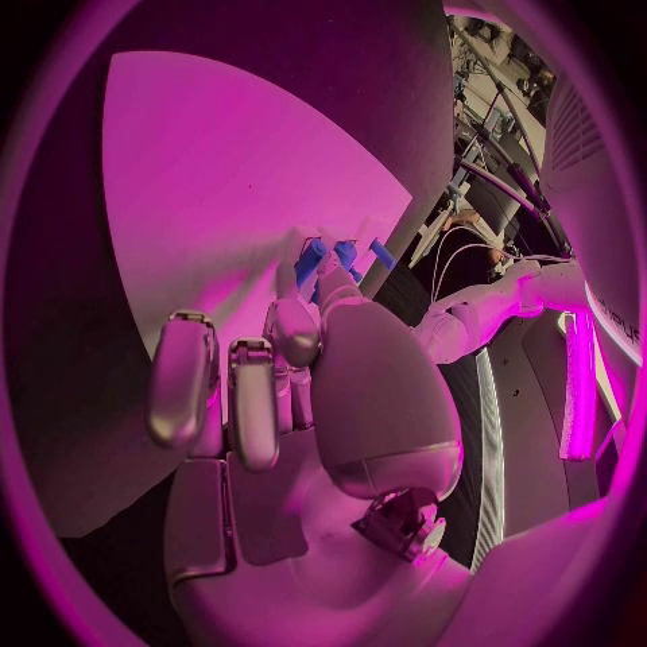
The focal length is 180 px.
Order the surface at (353,245) and the surface at (410,208) by distance to the camera: which is closest?
The surface at (353,245).

From where this photo was taken, how far away is the surface at (287,170)? Answer in meters.
About 0.089 m.

depth from camera for the surface at (301,212)
Answer in meters.
About 0.121 m.

Would you say the surface at (441,150) or the surface at (250,190) is farther from the camera?
The surface at (441,150).

